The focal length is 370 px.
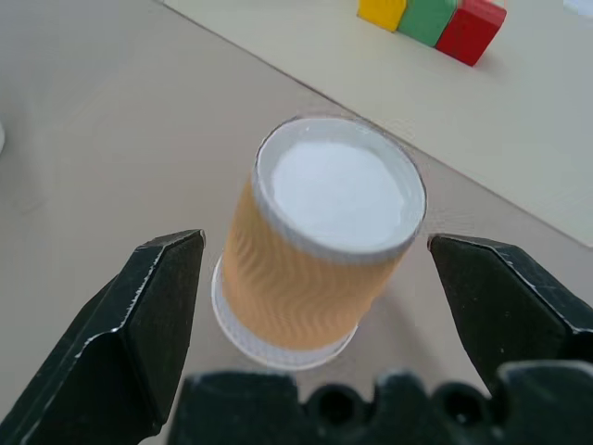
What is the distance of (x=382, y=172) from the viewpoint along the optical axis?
0.119 meters

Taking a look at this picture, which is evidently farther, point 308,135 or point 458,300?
point 308,135

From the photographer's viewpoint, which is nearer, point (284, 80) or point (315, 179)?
point (315, 179)

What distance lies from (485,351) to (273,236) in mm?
57

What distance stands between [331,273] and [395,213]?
0.026m

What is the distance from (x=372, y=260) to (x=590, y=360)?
5.1cm

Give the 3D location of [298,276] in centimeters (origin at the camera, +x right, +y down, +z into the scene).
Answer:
(0.2, 1.6, 10.5)

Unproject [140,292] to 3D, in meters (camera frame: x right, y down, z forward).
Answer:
(-0.026, 0.012, 0.063)

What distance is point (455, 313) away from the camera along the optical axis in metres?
0.092

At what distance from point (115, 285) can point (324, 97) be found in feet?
0.782

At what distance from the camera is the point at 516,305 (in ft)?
0.223

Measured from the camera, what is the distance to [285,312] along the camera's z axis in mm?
118

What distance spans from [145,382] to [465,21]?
1.236 feet

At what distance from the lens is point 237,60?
0.274 meters

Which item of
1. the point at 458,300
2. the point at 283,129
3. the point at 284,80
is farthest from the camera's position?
the point at 284,80

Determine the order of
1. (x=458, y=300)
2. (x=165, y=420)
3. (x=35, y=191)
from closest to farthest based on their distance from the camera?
1. (x=165, y=420)
2. (x=458, y=300)
3. (x=35, y=191)

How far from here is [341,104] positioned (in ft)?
0.897

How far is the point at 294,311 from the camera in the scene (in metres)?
0.117

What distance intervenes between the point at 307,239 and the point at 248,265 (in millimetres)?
28

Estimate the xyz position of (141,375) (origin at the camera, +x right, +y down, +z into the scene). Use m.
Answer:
(-0.025, 0.026, 0.061)

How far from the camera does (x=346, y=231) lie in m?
0.100

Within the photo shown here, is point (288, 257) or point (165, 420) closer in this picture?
point (165, 420)

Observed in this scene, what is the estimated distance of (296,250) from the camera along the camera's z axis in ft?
0.326
